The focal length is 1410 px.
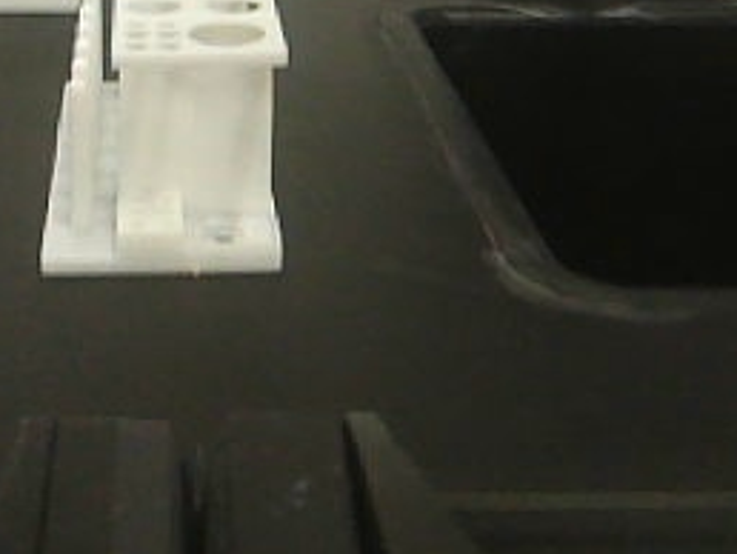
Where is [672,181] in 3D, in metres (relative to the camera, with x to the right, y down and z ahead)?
(0.208, -0.067, 1.010)

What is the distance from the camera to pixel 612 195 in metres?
1.01

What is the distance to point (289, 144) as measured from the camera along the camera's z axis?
0.72 m

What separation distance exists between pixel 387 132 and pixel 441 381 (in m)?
0.25

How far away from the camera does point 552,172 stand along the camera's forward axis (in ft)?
3.27

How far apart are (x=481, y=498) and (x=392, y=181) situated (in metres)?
0.25

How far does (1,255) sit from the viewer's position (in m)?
0.59

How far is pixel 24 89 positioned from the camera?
777mm

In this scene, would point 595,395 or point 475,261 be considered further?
point 475,261

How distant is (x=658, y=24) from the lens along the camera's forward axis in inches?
37.83

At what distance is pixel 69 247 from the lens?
23.18 inches

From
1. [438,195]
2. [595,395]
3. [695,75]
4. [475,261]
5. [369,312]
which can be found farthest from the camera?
[695,75]

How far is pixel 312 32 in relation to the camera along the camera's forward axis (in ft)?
2.94

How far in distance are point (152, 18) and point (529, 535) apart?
0.26m

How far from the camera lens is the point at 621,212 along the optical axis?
101.5 cm

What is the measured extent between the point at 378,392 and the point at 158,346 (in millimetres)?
84

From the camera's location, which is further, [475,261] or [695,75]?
[695,75]

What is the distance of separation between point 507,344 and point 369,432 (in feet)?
1.41

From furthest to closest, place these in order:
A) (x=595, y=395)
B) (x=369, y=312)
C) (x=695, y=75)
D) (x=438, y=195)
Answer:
(x=695, y=75)
(x=438, y=195)
(x=369, y=312)
(x=595, y=395)

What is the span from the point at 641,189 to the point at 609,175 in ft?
0.08

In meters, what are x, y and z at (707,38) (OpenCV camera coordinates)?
(0.223, -0.159, 0.969)

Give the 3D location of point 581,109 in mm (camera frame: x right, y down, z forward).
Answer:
(143, -113, 978)
